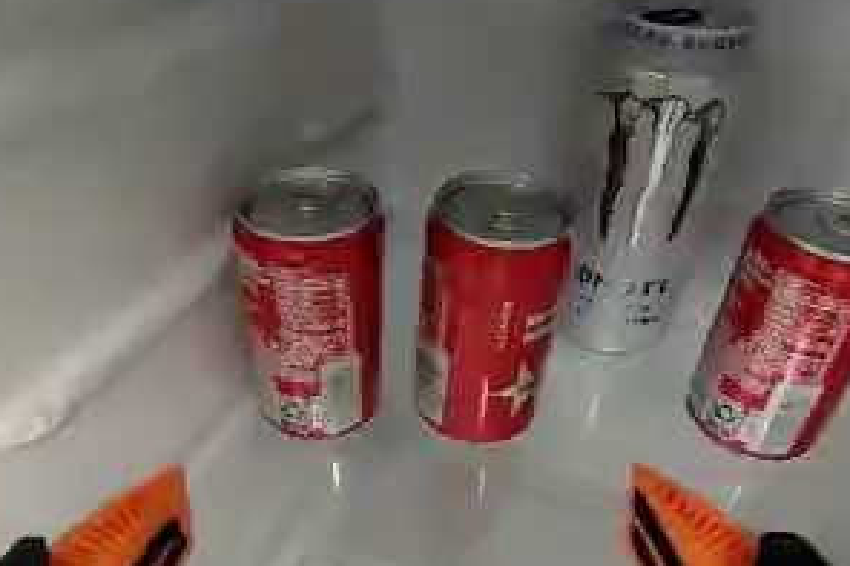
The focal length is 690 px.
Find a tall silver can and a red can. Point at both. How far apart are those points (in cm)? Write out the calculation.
Tall silver can: at (676, 53), depth ≈ 26.1 cm
Red can: at (822, 274), depth ≈ 24.2 cm
Gap across the image ≈ 9.7 cm
Depth gap = 26.1 − 24.2 = 1.9 cm
Distance = √(gap across the image² + depth gap²) = √(9.7² + 1.9²) = 9.9 cm
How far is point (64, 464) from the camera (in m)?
0.226
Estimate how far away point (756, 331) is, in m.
0.267
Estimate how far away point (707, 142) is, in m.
0.277
